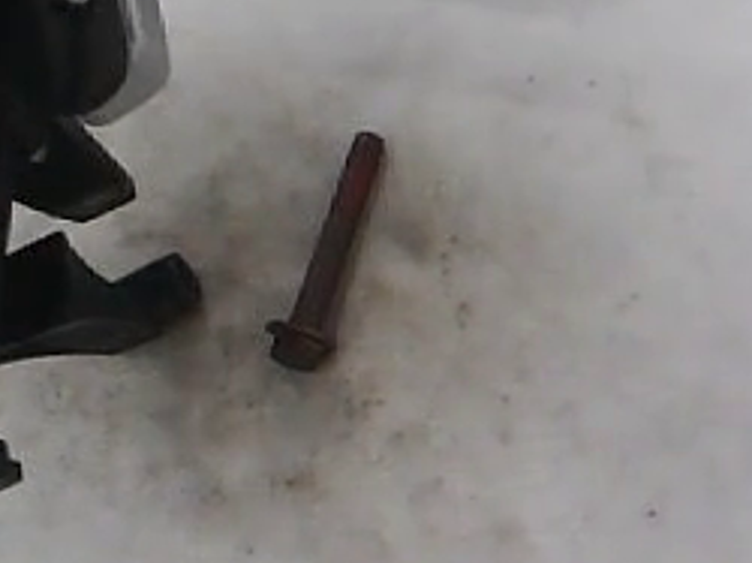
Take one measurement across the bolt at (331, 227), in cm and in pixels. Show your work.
True span ≈ 7.3 cm
Edges: (294, 367), (356, 137)
Apparent span = √((356 − 294)² + (367 − 137)²) = 238 px
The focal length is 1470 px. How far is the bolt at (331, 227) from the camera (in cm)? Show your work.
Depth = focal length × true span ÷ apparent span = 1470 × 7.3 ÷ 238 = 45.1 cm
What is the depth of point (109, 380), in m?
0.452
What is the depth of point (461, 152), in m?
0.444
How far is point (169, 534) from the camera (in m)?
0.430
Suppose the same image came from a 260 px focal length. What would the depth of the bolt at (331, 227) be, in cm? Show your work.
Depth = focal length × true span ÷ apparent span = 260 × 7.3 ÷ 238 = 8.0 cm
